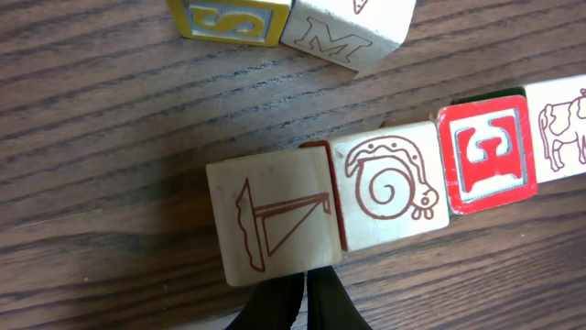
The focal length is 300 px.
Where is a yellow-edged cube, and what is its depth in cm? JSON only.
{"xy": [229, 21], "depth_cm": 8.1}
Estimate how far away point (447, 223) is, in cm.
8.0
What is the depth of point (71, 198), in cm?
9.0
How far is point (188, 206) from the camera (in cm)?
9.7
